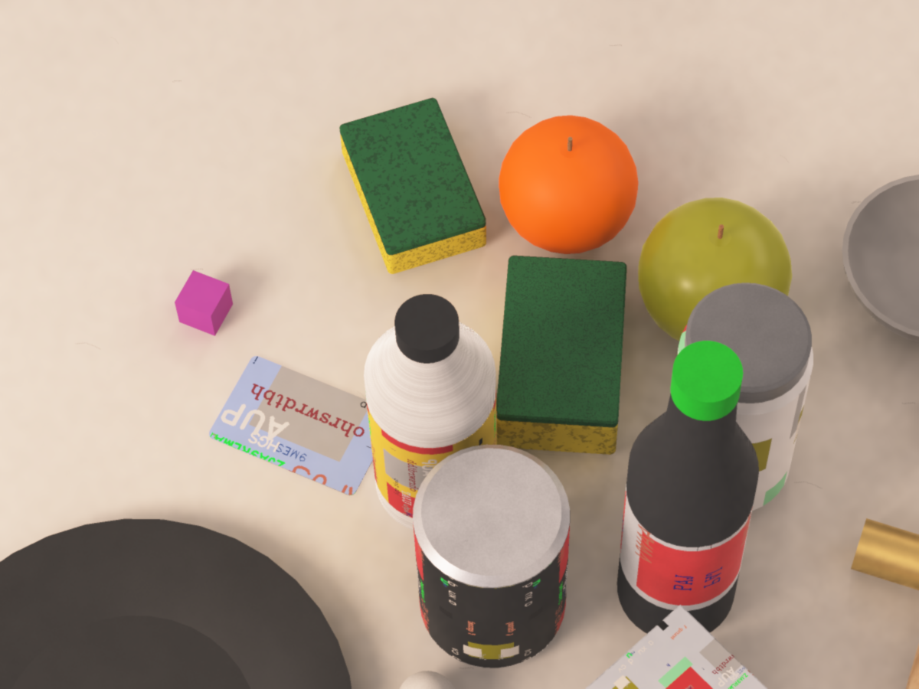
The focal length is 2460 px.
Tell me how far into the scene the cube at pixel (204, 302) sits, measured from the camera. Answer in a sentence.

The distance between the camera and the cube at pixel (204, 302) comes out to 1.31 metres.

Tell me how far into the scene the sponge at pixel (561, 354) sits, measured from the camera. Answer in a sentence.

The distance between the camera and the sponge at pixel (561, 354) comes out to 1.27 metres.

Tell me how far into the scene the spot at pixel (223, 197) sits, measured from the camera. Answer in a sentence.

The distance between the camera and the spot at pixel (223, 197) comes out to 1.37 metres.

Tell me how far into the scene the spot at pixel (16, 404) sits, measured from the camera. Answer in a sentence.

The distance between the camera and the spot at pixel (16, 404) comes out to 1.31 metres.

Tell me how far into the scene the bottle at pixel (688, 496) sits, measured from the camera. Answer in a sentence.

The distance between the camera and the bottle at pixel (688, 496) comes out to 1.10 metres.

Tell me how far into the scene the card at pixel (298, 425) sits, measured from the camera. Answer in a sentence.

The distance between the camera and the card at pixel (298, 425) comes out to 1.30 metres.

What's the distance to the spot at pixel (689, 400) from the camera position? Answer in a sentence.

The spot at pixel (689, 400) has a depth from the camera of 1.04 metres.

